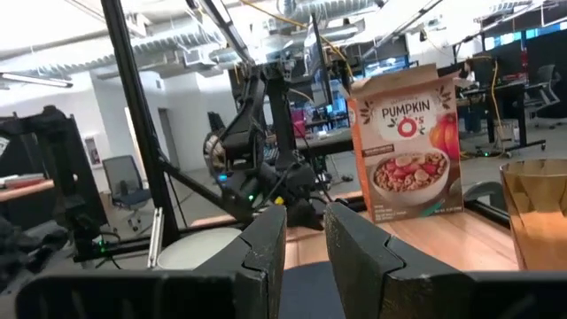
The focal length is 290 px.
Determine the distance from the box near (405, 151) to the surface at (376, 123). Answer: approximately 8.6 centimetres
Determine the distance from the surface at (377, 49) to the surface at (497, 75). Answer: approximately 196.7 centimetres
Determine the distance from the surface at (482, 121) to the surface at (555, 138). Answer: approximately 96.6 centimetres
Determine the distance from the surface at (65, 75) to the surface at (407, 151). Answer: approximately 534.5 centimetres
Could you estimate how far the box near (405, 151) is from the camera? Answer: approximately 61.1 centimetres
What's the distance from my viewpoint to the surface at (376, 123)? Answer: approximately 60.7 centimetres
